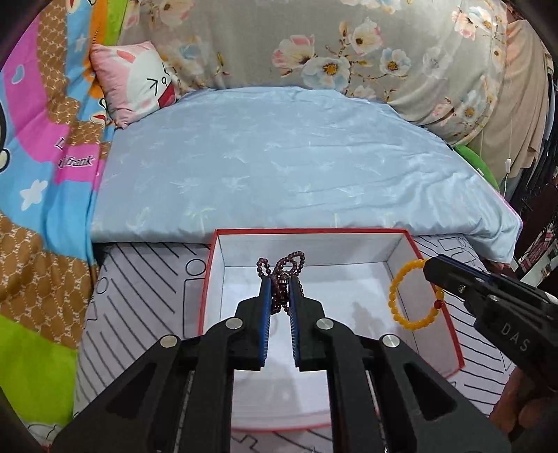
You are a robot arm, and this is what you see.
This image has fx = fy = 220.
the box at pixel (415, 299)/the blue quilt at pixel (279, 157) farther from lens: The blue quilt.
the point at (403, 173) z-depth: 41 centimeters.
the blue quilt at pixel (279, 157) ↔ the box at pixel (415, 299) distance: 33 centimeters.
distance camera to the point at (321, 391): 16 centimeters.
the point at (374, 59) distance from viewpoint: 68 centimeters.
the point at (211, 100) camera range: 68 centimeters.
